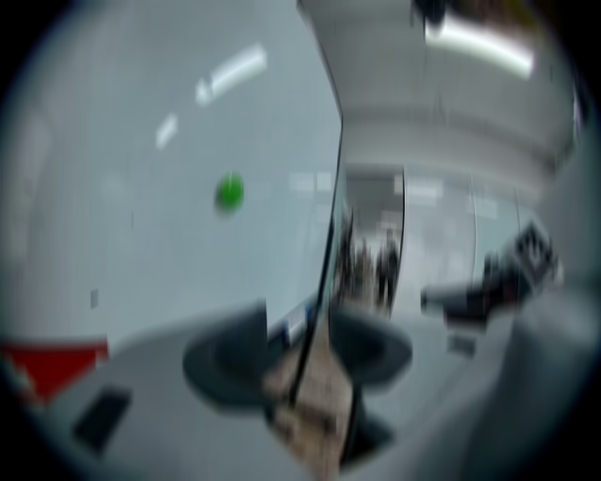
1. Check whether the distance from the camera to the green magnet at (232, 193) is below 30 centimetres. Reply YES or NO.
YES
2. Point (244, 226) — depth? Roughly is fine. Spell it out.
seventeen centimetres
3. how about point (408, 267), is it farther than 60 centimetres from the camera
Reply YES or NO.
YES
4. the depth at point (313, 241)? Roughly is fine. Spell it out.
forty centimetres
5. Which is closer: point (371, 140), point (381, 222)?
point (371, 140)
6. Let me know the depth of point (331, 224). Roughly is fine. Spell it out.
fifty-seven centimetres
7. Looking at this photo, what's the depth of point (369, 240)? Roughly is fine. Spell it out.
two hundred eighty-two centimetres
